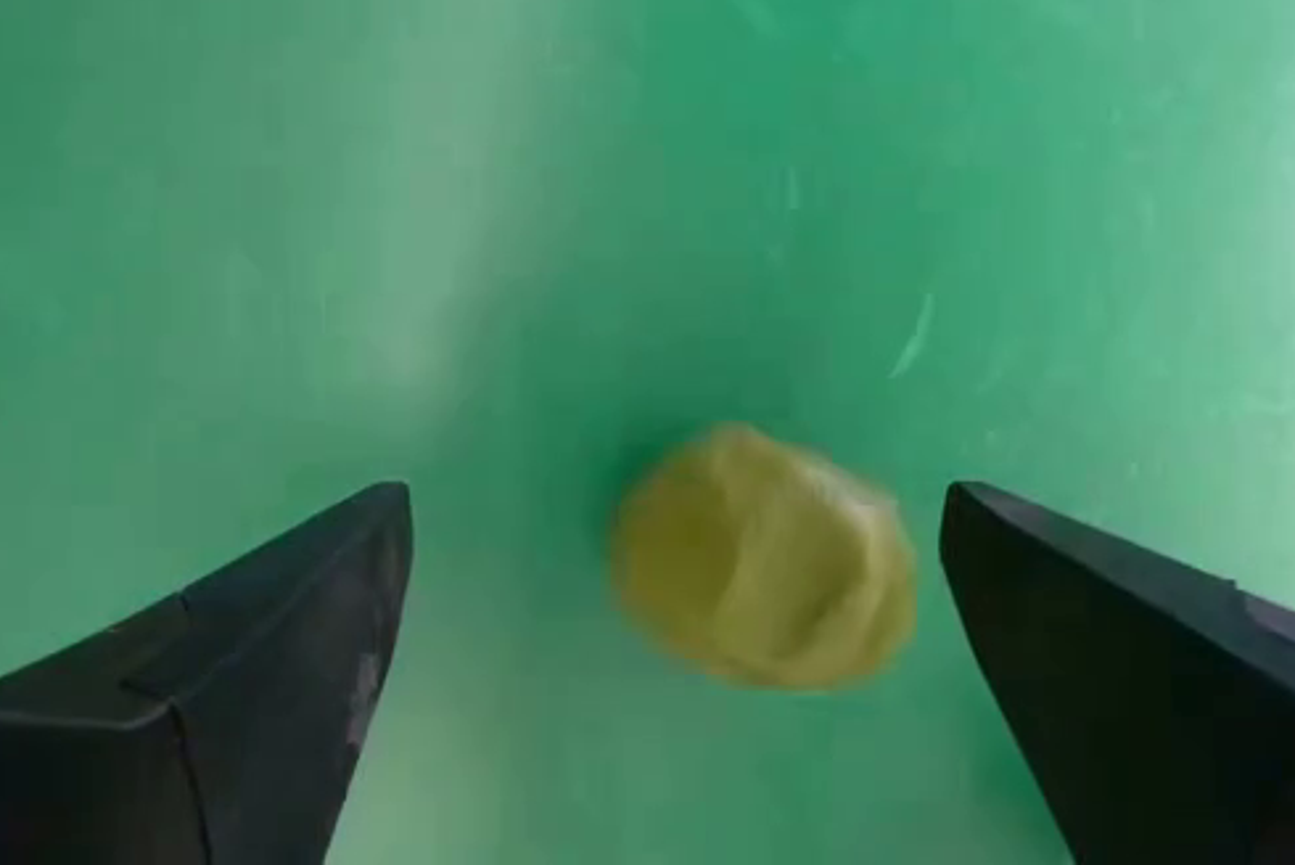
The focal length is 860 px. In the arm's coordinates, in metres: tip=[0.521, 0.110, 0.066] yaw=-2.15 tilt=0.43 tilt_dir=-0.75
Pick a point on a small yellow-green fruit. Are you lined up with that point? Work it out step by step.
Small yellow-green fruit: at (767, 556)
Where the gripper would land: (656, 509)
Offset right in the image ≈ 0.017 m
Offset up in the image ≈ -0.007 m
Image right, in the arm's axes = (cos(yaw), sin(yaw)) = (cos(-2.15), sin(-2.15)) = (-0.547, -0.837)
Image up, in the arm's axes = (-sin(yaw), cos(yaw)) = (0.837, -0.547)
Move = offset right * image right + offset up * image up = 0.017 * (-0.547, -0.837) + (-0.007) * (0.837, -0.547) = (-0.015, -0.010) m
Goal = tip + move = (0.521, 0.110) + (-0.015, -0.010) = (0.506, 0.100) m
Length of the move = sqrt((-0.015)^2 + (-0.010)^2) = 0.018 m
Lined up (within 0.02 m)? 0.018 < 0.02, so yes
